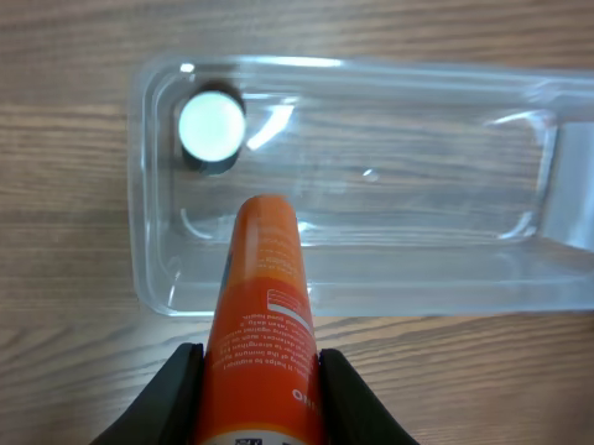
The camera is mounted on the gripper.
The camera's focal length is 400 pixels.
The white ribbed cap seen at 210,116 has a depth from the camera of 171 millimetres.
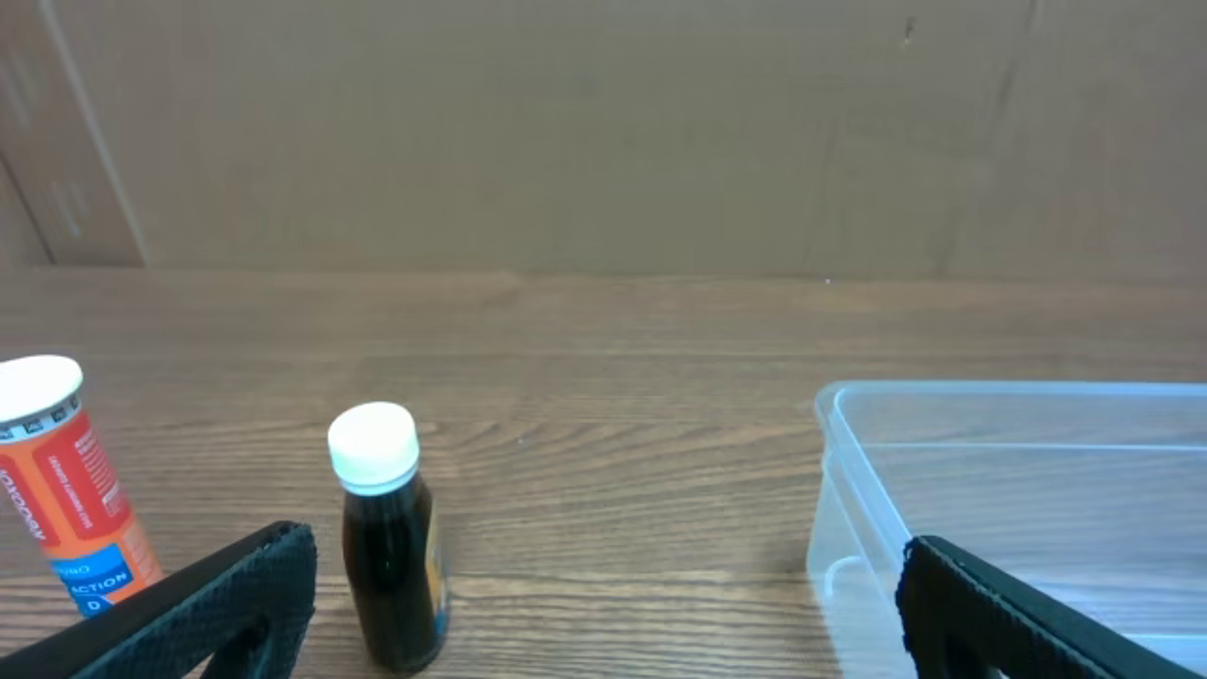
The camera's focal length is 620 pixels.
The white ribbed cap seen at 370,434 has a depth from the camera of 215 millimetres.
